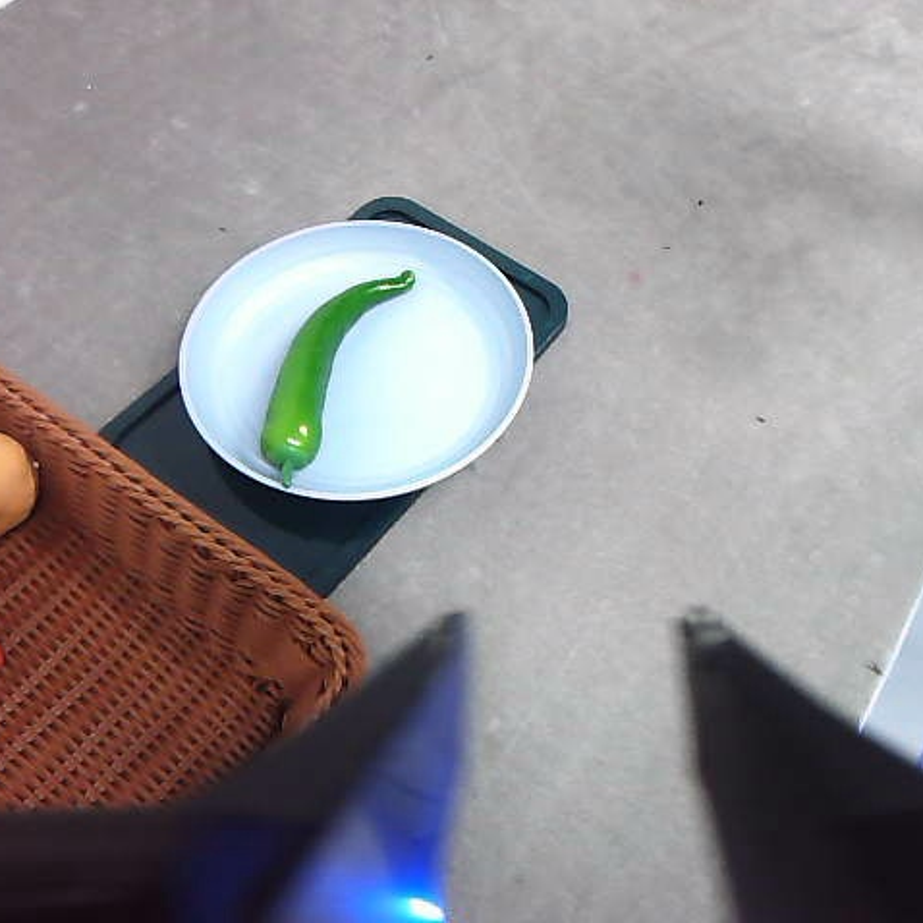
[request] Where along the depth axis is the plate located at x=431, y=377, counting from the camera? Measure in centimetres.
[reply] Around 53.5cm
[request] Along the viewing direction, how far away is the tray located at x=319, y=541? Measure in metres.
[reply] Around 0.476m
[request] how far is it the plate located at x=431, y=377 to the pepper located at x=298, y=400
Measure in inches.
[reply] Around 3.3in
